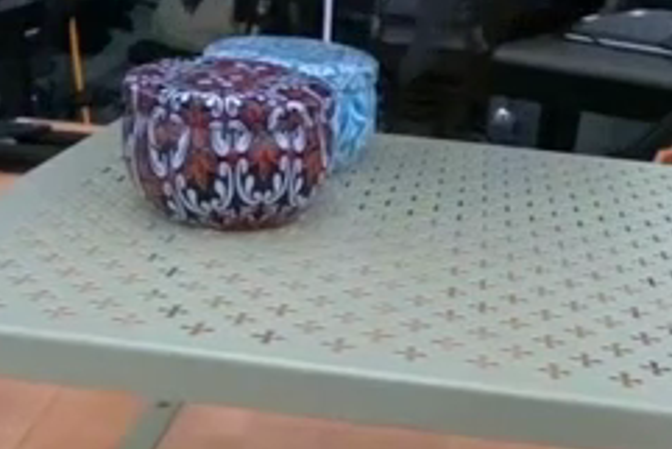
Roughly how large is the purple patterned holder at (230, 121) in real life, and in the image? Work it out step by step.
Physical span: about 5.7 cm
Edge pixels: (124, 145), (330, 145)
Apparent span = 330 - 124 = 206 px
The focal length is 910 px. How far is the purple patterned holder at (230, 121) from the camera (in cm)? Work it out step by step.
Depth = focal length * physical span / apparent span = 910 * 5.7 / 206 = 25.2 cm
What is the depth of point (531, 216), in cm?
28.7
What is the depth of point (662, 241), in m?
0.28
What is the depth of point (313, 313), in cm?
20.7
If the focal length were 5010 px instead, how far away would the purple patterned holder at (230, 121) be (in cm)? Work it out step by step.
Depth = focal length * physical span / apparent span = 5010 * 5.7 / 206 = 138.6 cm
